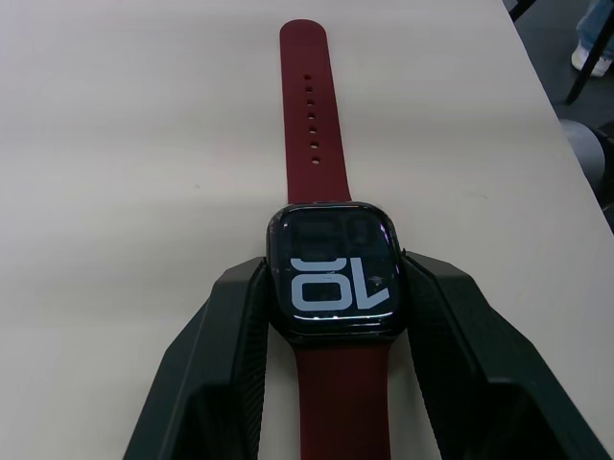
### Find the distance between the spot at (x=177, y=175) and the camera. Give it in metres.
About 0.124 metres from the camera.

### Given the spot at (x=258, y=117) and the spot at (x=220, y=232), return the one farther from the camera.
Probably the spot at (x=258, y=117).

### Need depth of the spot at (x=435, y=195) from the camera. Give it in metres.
That's 0.125 metres.

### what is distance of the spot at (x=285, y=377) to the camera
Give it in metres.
0.093 metres, roughly.

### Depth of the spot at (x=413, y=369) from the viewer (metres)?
Around 0.095 metres.

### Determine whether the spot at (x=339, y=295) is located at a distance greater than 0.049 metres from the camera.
yes

